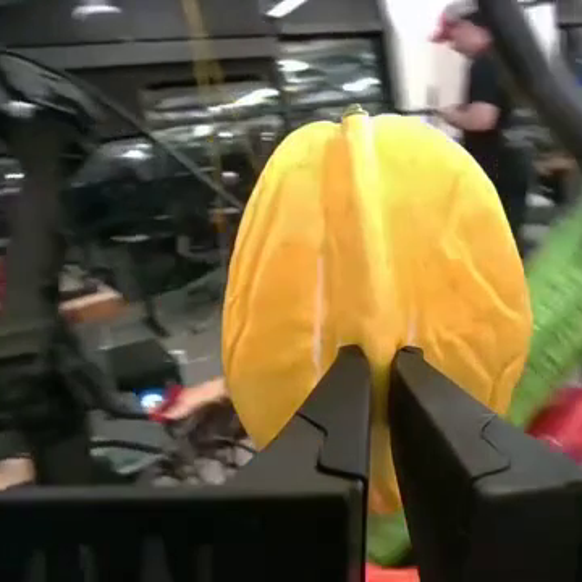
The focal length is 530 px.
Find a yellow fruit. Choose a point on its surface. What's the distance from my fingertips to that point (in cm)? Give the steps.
Where the fingertips would meet: at (390, 375), depth ≈ 10.9 cm
Yellow fruit: at (377, 265), depth ≈ 10.6 cm
Ahead = object depth − fingertip depth = 10.6 − 10.9 = -0.3 cm
Right of the fingertips ≈ -0.3 cm
Down from the fingertips ≈ -2.2 cm
Total distance = √(ahead² + right² + down²) = √((-0.3)² + (-0.3)² + (-2.2)²) = 2.2 cm
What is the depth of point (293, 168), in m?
0.118
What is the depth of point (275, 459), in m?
0.063
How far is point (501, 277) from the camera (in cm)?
11.8
